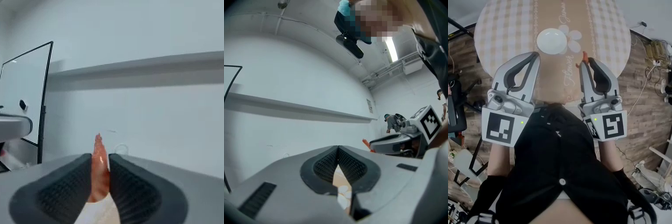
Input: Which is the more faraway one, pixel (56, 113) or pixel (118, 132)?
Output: pixel (56, 113)
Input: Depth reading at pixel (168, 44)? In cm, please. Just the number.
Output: 71.7
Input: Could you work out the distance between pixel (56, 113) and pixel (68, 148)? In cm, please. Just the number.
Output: 38.6
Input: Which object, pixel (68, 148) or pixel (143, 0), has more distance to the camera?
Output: pixel (68, 148)
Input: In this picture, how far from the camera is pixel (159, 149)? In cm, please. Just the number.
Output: 87.3
